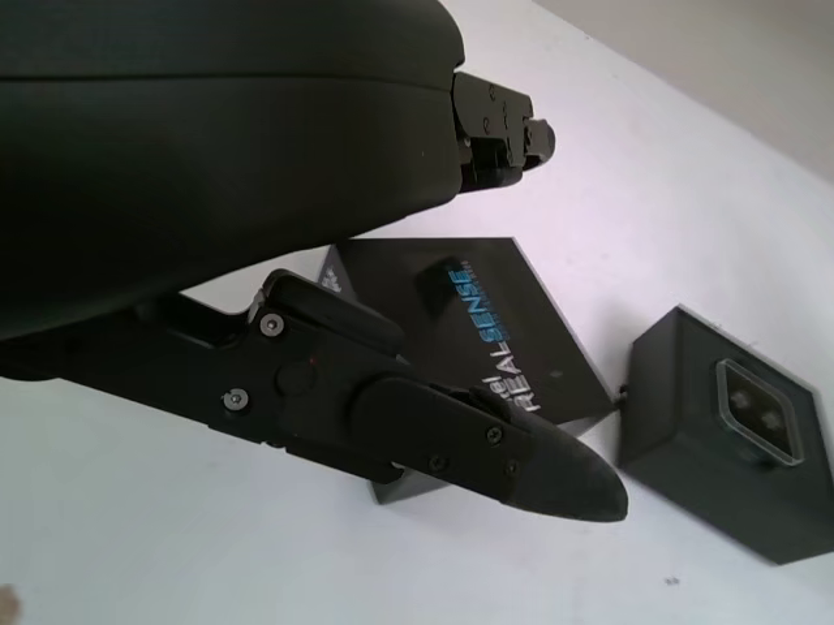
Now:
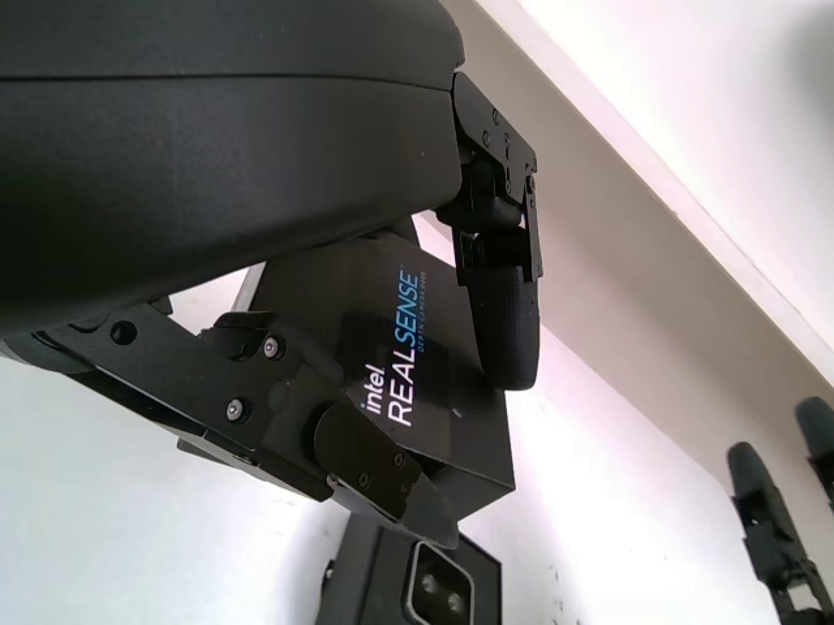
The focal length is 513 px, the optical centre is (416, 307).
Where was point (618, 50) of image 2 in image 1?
out of view
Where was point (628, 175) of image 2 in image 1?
out of view
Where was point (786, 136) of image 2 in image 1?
out of view
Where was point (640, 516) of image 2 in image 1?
out of view
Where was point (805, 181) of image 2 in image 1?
out of view
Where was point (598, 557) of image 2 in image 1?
out of view
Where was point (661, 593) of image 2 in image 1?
out of view
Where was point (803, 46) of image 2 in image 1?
out of view
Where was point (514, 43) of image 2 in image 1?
out of view
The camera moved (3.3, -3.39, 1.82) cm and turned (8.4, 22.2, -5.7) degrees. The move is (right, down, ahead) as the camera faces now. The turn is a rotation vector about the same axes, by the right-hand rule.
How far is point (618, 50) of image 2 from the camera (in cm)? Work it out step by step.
In image 1: out of view, so can't triangulate
Depth by eye ≈ 47.6 cm
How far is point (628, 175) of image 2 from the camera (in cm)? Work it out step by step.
In image 1: out of view, so can't triangulate
Depth by eye ≈ 49.9 cm
